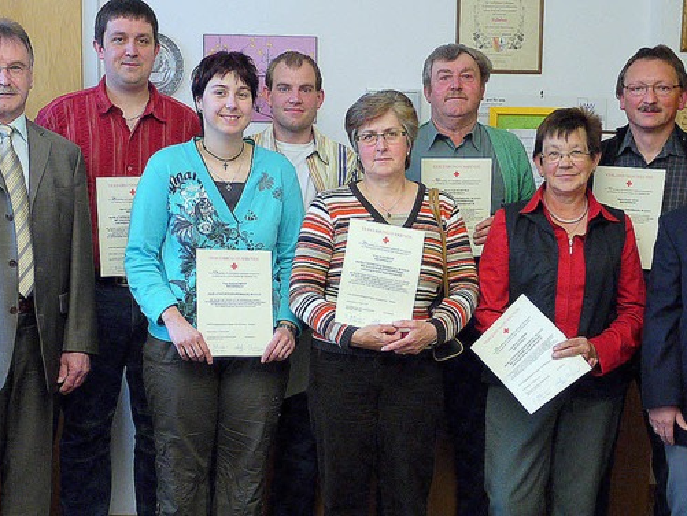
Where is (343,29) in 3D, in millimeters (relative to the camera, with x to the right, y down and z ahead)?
(0, -1018, 3739)

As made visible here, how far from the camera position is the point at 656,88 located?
9.38ft

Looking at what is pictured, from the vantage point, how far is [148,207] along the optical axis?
2504 millimetres

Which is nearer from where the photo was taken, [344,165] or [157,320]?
[157,320]

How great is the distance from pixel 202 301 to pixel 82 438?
952 mm

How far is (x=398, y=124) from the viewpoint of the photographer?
2.50m

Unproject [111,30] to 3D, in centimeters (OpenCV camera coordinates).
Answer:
(-80, -79, 292)

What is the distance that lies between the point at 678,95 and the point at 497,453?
1.39 m

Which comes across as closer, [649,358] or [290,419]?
[649,358]

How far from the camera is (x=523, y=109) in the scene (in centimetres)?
383

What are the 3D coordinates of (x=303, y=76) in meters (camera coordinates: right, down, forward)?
(-0.14, -0.65, 3.00)

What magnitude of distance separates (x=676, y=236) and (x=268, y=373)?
1282 millimetres

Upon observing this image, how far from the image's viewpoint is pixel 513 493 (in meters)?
2.57

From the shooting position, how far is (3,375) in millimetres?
2467

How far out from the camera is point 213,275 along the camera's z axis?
2.48m

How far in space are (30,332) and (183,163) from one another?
27.2 inches

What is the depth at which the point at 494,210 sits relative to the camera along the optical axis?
296cm

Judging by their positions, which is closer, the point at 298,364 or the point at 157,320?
the point at 157,320

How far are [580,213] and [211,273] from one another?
1.14 metres

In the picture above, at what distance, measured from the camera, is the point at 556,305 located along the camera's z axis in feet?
8.21

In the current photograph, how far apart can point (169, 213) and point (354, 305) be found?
0.63m
